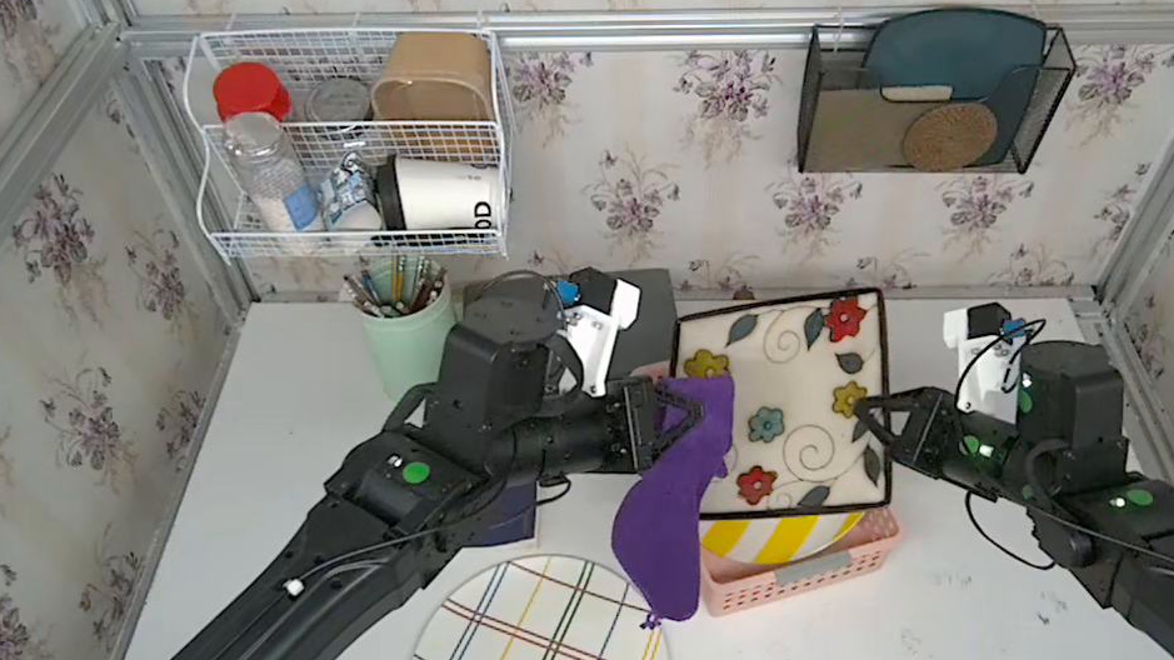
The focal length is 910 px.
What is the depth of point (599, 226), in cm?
119.5
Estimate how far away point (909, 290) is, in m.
1.263
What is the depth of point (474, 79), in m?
0.897
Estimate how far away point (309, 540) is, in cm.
49.4
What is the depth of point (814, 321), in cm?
85.8
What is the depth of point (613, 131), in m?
1.097
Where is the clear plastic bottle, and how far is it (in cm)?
(254, 140), 86.8 cm
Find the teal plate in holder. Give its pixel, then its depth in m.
(987, 58), 0.961 m
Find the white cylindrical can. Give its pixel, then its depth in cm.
(434, 194), 95.2 cm
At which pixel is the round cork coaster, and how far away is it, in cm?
(943, 136), 99.3 cm
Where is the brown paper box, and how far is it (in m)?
(431, 75), 0.890 m
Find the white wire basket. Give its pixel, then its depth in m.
(316, 141), 0.950 m
